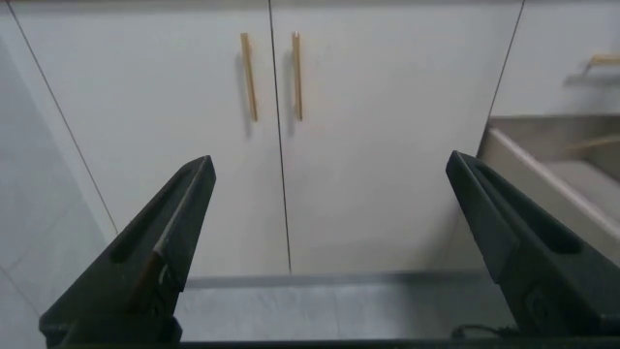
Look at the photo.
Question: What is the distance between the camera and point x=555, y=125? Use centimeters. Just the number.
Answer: 70.1

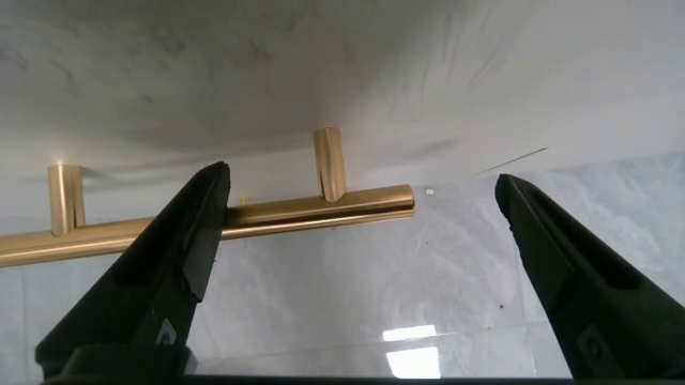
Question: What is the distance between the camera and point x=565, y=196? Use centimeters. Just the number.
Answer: 47.9

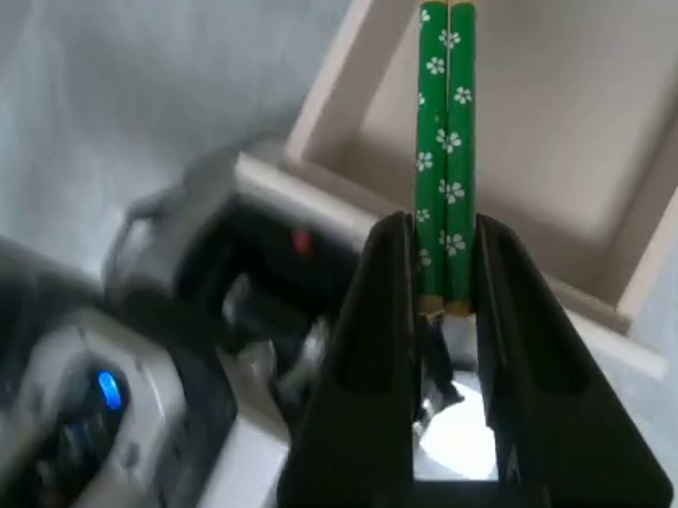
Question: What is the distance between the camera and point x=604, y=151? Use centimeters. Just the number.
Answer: 54.8

